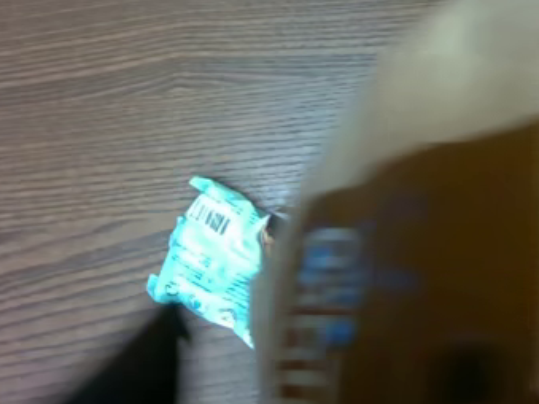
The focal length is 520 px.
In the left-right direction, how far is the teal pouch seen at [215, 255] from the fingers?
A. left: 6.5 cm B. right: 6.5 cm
A.
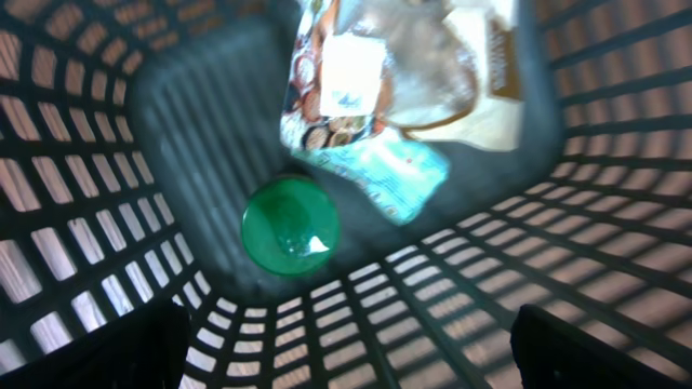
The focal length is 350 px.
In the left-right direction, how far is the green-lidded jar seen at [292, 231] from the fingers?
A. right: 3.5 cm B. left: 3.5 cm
B.
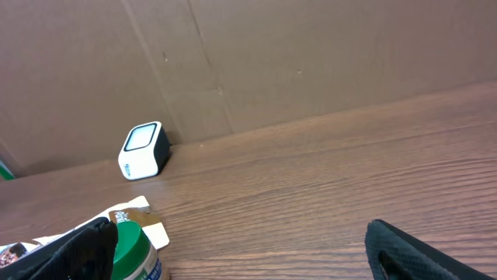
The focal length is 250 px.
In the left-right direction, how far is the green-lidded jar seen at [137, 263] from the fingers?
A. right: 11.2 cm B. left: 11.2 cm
B.
